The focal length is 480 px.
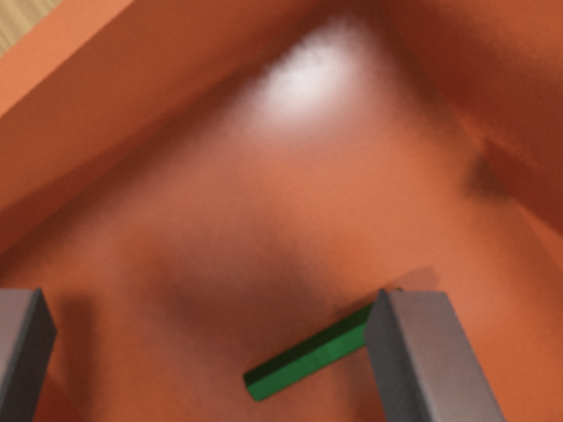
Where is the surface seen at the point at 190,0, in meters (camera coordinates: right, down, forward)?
(-0.014, -0.030, 0.070)

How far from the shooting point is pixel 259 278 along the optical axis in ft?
0.455

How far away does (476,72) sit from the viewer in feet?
0.366

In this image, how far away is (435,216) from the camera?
0.455 ft

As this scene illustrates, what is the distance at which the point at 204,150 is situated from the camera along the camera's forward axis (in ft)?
0.441

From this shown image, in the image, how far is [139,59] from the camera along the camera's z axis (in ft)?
0.249

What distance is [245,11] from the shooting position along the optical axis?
0.093 metres

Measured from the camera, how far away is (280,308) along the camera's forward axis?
0.140 m

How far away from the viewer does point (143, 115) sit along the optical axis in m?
0.108

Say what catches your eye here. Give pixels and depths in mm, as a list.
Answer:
- bin (294, 176): 136 mm
